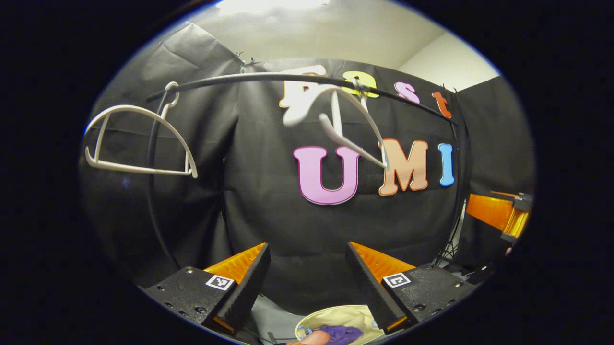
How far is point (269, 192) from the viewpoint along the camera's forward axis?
24.02 inches

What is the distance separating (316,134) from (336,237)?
51.8 cm

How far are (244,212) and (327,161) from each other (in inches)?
16.93

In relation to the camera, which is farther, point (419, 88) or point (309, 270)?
point (419, 88)

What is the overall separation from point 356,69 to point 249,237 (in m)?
1.200

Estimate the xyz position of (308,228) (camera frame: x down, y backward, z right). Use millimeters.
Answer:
(255, -605, 8)

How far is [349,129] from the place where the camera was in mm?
633

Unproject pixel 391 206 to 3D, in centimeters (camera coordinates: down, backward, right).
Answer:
(16.4, -60.8, 38.9)

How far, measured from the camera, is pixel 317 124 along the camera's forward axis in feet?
2.140

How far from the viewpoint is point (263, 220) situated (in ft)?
1.946

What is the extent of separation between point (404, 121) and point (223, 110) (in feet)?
2.910

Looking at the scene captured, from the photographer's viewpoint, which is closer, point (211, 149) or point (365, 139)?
point (211, 149)

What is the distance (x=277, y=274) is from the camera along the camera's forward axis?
583 millimetres

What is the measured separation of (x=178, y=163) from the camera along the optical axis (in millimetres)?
344

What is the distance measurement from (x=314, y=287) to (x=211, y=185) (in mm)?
746

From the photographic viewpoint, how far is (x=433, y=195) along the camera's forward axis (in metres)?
0.597

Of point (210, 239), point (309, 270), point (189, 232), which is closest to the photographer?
point (189, 232)

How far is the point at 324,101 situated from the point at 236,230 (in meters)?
0.788

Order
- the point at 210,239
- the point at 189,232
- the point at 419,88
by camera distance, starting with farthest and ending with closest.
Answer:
the point at 419,88, the point at 210,239, the point at 189,232

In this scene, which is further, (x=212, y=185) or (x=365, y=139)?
(x=365, y=139)

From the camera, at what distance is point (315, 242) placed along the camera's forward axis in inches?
23.71

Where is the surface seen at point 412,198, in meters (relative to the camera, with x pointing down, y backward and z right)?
(0.130, -0.608, 0.517)

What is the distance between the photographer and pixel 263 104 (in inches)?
26.67
